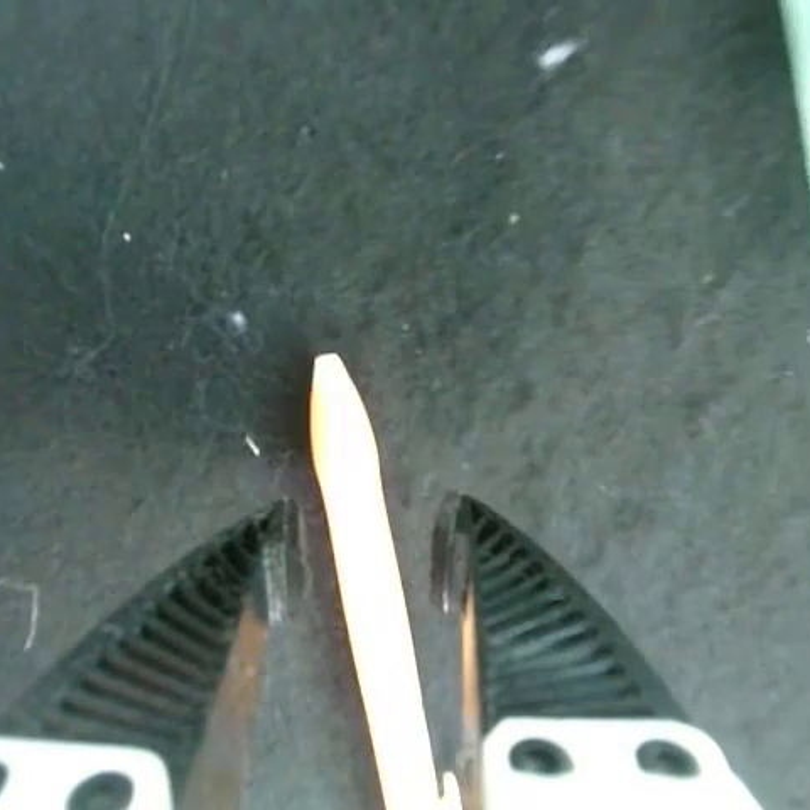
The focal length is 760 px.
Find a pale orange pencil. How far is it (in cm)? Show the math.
Pixel: (345, 439)
Edge pixels: (340, 590), (400, 578)
Size in the image = √((400 − 340)² + (590 − 578)²) = 61 px
Real size ≈ 1.1 cm
Depth = focal length × real size / size in the image = 760 × 1.1 / 61 = 13.7 cm
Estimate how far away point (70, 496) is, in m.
0.13
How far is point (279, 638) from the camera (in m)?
0.15
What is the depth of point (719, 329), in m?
0.16
